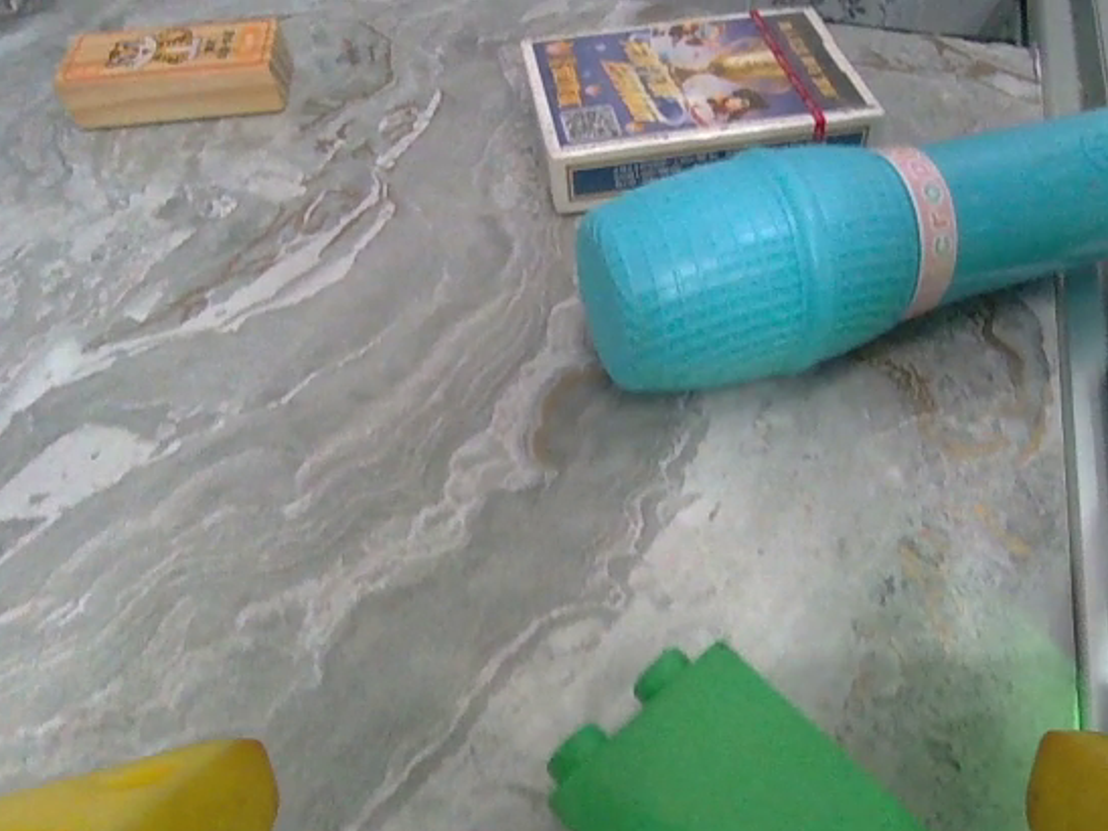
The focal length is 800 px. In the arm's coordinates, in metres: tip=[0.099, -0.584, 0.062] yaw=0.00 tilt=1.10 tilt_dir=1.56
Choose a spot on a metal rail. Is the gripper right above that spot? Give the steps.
Metal rail: at (1082, 442)
Spot straight below the gripper: (646, 802)
Error right in the image ≈ 0.094 m
Error up in the image ≈ 0.081 m
Image right, in the arm's axes = (cos(yaw), sin(yaw)) = (cos(0.00), sin(0.00)) = (1.000, 0.000)
Image up, in the arm's axes = (-sin(yaw), cos(yaw)) = (0.000, 1.000)
Move = error right × image right + error up × image up = 0.094 × (1.000, 0.000) + 0.081 × (0.000, 1.000) = (0.094, 0.081) m
Goal = tip + move = (0.099, -0.584) + (0.094, 0.081) = (0.193, -0.503) m
Distance to move = √(0.094² + 0.081²) = 0.124 m
Lined up (within 0.02 m)? 0.124 ≥ 0.02, so no
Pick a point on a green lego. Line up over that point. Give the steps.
Green lego: at (746, 825)
Spot straight below the gripper: (646, 802)
Error right in the image ≈ 0.012 m
Error up in the image ≈ -0.003 m
Image right, in the arm's axes = (cos(yaw), sin(yaw)) = (cos(0.00), sin(0.00)) = (1.000, 0.000)
Image up, in the arm's axes = (-sin(yaw), cos(yaw)) = (0.000, 1.000)
Move = error right × image right + error up × image up = 0.012 × (1.000, 0.000) + (-0.003) × (0.000, 1.000) = (0.012, -0.003) m
Goal = tip + move = (0.099, -0.584) + (0.012, -0.003) = (0.111, -0.587) m
Distance to move = √(0.012² + (-0.003)²) = 0.012 m
Lined up before moving (within 0.02 m)? 0.012 < 0.02, so yes
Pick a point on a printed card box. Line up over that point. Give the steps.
Printed card box: at (697, 98)
Spot straight below the gripper: (646, 802)
Error right in the image ≈ 0.014 m
Error up in the image ≈ 0.180 m
Image right, in the arm's axes = (cos(yaw), sin(yaw)) = (cos(0.00), sin(0.00)) = (1.000, 0.000)
Image up, in the arm's axes = (-sin(yaw), cos(yaw)) = (0.000, 1.000)
Move = error right × image right + error up × image up = 0.014 × (1.000, 0.000) + 0.180 × (0.000, 1.000) = (0.014, 0.180) m
Goal = tip + move = (0.099, -0.584) + (0.014, 0.180) = (0.113, -0.404) m
Distance to move = √(0.014² + 0.180²) = 0.181 m
Lined up before moving (within 0.02 m)? 0.181 ≥ 0.02, so no
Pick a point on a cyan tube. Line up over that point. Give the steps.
Cyan tube: at (829, 246)
Spot straight below the gripper: (646, 802)
Error right in the image ≈ 0.034 m
Error up in the image ≈ 0.095 m
Image right, in the arm's axes = (cos(yaw), sin(yaw)) = (cos(0.00), sin(0.00)) = (1.000, 0.000)
Image up, in the arm's axes = (-sin(yaw), cos(yaw)) = (0.000, 1.000)
Move = error right × image right + error up × image up = 0.034 × (1.000, 0.000) + 0.095 × (0.000, 1.000) = (0.034, 0.095) m
Goal = tip + move = (0.099, -0.584) + (0.034, 0.095) = (0.133, -0.489) m
Distance to move = √(0.034² + 0.095²) = 0.101 m
Lined up before moving (within 0.02 m)? 0.101 ≥ 0.02, so no
